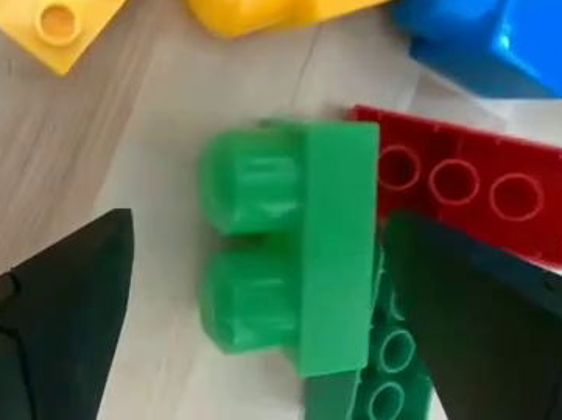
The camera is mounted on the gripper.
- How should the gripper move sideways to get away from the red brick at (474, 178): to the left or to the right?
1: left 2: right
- 1: left
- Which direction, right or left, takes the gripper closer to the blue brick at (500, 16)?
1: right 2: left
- 1: right
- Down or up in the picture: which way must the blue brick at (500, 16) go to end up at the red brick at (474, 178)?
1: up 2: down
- 2: down
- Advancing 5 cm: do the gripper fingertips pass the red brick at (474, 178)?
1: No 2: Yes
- 2: Yes
